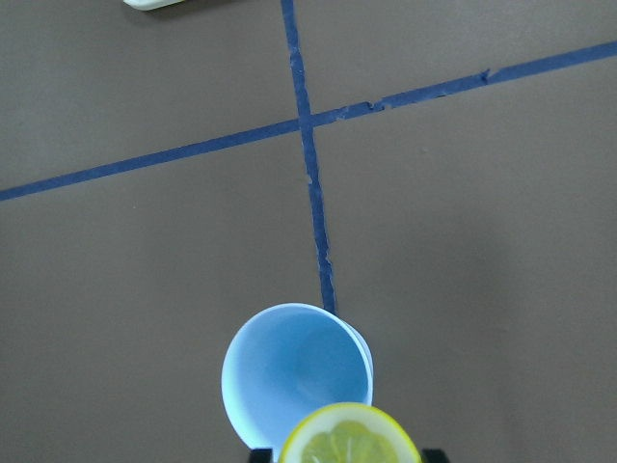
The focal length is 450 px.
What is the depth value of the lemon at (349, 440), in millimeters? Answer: ~152 mm.
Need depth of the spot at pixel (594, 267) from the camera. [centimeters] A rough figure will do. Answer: ~27 cm.
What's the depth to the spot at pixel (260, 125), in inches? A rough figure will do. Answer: ~14 in.
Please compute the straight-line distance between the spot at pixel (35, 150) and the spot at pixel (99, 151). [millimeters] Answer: ~70 mm.
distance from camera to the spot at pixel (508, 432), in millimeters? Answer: ~266 mm.
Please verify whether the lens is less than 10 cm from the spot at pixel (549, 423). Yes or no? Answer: No.
